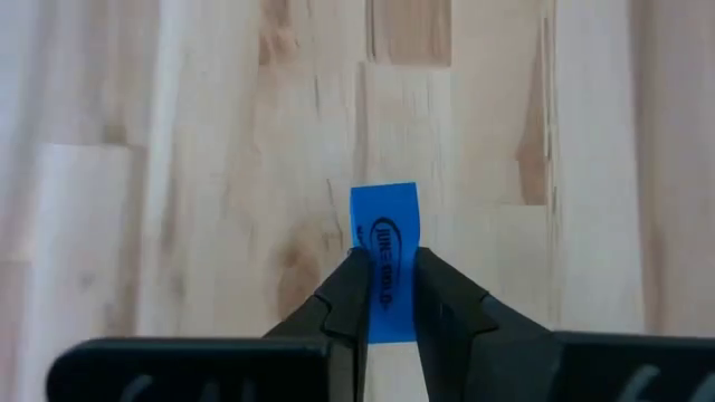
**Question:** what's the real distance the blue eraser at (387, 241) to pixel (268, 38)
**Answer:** 11.6 cm

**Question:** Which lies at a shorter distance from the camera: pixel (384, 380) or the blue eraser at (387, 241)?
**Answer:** the blue eraser at (387, 241)

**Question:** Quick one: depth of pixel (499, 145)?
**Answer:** 16.2 cm

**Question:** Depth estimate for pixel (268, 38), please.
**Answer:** 16.1 cm

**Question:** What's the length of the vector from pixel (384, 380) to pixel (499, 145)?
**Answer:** 11.3 cm

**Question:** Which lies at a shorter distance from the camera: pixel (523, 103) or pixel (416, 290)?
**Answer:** pixel (416, 290)

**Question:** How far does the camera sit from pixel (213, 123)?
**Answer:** 15.7 cm

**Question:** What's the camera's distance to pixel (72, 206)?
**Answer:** 15.1 cm

